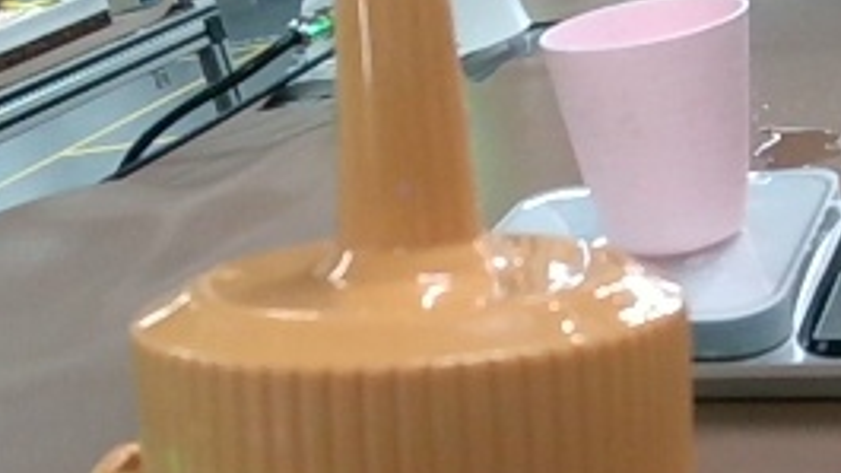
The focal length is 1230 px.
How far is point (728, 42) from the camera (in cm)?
42.2
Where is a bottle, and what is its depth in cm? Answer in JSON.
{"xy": [407, 465], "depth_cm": 9.4}
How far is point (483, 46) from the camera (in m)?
1.05
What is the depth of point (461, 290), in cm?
10.4
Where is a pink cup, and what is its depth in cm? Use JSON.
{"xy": [655, 68], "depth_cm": 41.4}
